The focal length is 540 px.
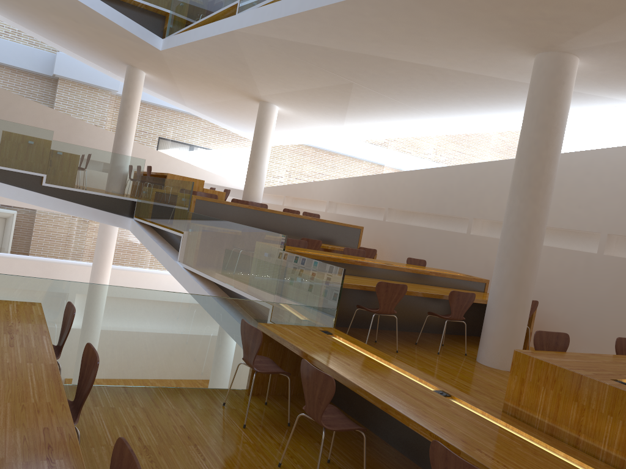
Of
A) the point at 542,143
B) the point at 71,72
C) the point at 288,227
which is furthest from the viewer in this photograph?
the point at 71,72

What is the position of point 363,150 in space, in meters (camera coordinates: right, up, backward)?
(1.08, 1.81, -11.66)

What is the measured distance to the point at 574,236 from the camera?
23.8 ft

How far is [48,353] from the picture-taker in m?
2.79

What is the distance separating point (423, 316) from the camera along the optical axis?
6.85 m

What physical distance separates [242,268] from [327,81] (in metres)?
3.85

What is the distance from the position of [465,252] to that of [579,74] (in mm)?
3380

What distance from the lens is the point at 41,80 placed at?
1334cm

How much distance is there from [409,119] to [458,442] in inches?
311

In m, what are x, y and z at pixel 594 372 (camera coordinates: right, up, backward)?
(1.56, -0.76, -3.00)

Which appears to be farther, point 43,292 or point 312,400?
point 43,292

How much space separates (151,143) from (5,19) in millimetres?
4360

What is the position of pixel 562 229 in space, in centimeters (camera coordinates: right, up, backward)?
(338, 7, -736)

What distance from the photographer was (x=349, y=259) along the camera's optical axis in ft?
20.5

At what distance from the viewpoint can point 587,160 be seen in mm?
7018

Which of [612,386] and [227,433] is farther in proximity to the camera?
[227,433]

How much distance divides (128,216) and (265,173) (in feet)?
9.91

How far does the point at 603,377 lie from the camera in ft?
9.46

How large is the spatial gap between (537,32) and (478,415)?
3.71 meters

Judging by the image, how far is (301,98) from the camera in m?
10.4

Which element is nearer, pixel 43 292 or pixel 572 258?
pixel 43 292

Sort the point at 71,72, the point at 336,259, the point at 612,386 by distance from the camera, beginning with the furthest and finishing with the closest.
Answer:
the point at 71,72
the point at 336,259
the point at 612,386

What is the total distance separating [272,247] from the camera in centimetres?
599
